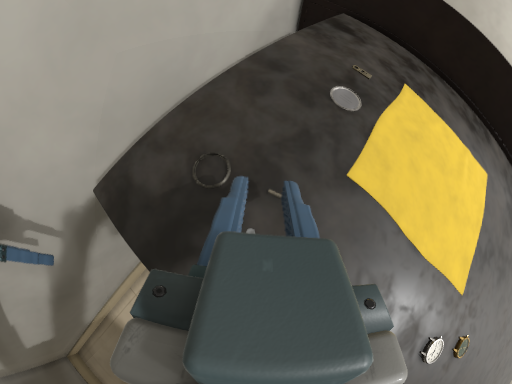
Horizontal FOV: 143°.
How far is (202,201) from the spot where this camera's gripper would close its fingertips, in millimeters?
68

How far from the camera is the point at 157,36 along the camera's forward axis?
254 mm

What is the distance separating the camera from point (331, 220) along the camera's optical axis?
0.195 m

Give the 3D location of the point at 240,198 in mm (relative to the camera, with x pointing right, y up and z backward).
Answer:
(-10, -4, -132)

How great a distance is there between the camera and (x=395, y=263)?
0.180 m

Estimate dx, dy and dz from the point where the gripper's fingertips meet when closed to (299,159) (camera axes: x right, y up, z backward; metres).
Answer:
(0.039, 0.031, -0.046)

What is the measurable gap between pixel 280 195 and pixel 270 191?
10 millimetres

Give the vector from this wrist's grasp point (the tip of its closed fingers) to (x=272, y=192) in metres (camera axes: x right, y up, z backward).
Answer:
(0.009, -0.004, -0.030)

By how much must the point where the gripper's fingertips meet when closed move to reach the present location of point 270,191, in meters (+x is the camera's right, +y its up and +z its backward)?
(0.007, -0.003, -0.030)

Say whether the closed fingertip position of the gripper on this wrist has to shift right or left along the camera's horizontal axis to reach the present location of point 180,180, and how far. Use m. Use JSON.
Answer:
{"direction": "left", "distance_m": 0.086}

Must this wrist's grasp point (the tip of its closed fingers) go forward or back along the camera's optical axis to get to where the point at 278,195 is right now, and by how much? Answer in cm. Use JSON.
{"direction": "forward", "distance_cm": 2.9}

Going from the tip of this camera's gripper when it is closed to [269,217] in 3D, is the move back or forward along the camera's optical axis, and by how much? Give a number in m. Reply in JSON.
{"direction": "forward", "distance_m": 0.026}

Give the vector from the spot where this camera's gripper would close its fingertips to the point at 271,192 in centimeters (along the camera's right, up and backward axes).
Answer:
(0.8, -0.4, -3.0)

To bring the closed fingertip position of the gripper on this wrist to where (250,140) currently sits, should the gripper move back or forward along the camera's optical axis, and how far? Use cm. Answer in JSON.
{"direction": "forward", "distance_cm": 5.2}

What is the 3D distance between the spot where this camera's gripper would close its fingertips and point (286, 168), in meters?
0.053

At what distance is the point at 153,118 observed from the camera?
39.1cm

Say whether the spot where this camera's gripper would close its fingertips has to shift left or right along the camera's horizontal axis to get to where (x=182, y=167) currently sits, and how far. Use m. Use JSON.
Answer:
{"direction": "left", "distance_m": 0.086}

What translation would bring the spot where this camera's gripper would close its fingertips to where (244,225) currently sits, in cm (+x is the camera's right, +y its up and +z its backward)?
(-1.8, -3.5, -2.3)
